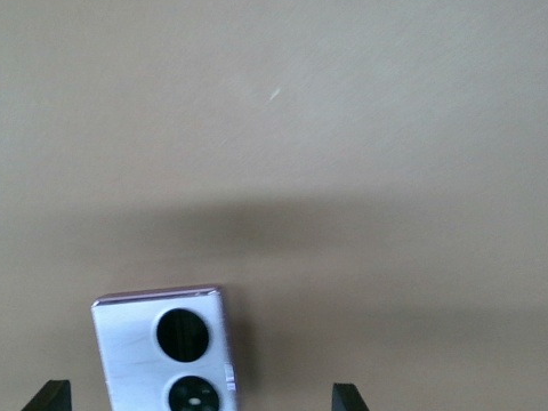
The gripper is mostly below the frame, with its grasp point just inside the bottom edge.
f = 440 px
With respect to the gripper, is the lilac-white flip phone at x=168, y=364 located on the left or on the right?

Left.

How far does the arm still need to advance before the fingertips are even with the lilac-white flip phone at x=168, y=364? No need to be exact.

0.08 m.

